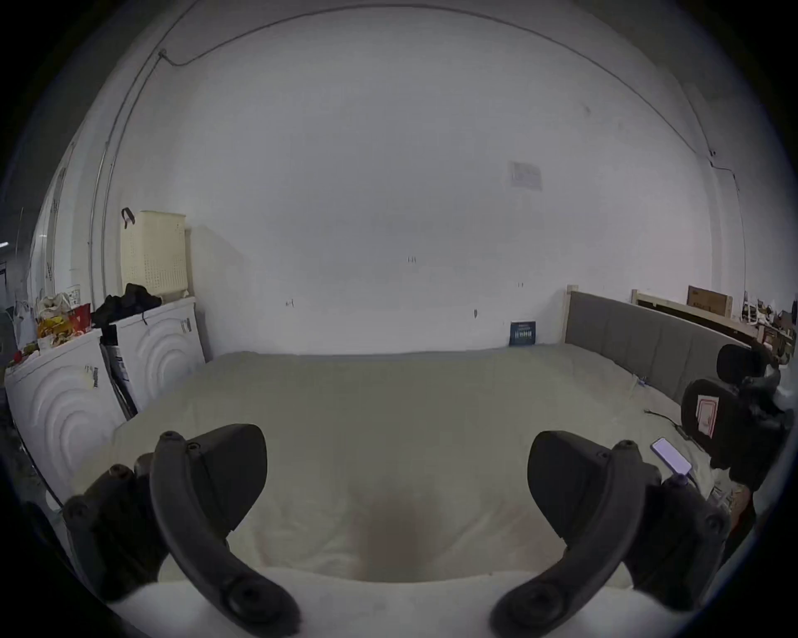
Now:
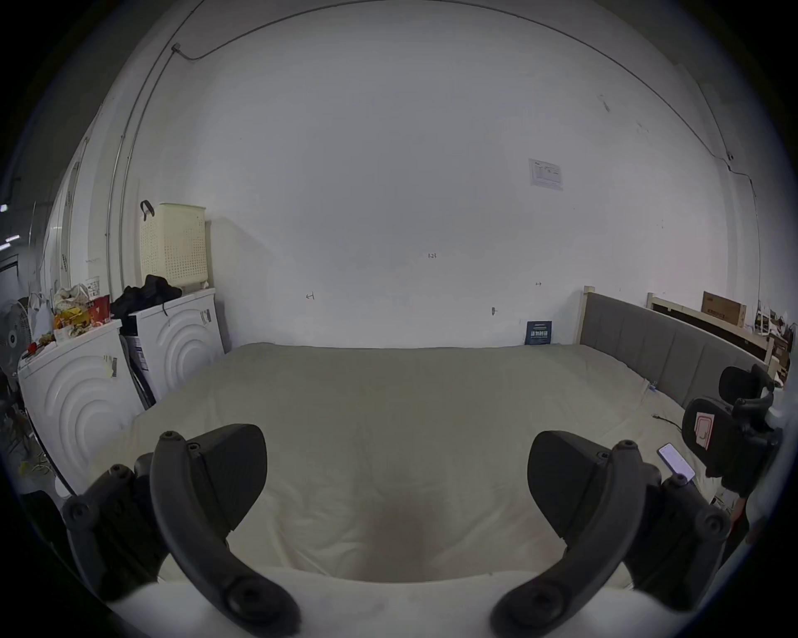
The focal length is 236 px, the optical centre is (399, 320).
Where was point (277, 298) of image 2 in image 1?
[258, 306]
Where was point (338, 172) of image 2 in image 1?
[317, 177]
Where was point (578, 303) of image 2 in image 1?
[562, 302]
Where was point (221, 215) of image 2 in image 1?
[201, 223]
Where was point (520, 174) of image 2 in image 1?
[500, 176]
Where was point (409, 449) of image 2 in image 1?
[391, 456]
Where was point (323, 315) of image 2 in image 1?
[303, 322]
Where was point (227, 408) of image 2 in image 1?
[206, 419]
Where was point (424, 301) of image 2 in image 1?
[405, 305]
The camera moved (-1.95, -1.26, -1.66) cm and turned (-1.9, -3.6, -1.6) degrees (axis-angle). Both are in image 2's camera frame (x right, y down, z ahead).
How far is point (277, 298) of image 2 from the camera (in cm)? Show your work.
In image 1: (258, 306)
Lens distortion: too large to triangulate
Depth ~ 121.5 cm
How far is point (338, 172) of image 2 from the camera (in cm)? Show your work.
In image 1: (317, 177)
Lens distortion: too large to triangulate
Depth ~ 104.1 cm
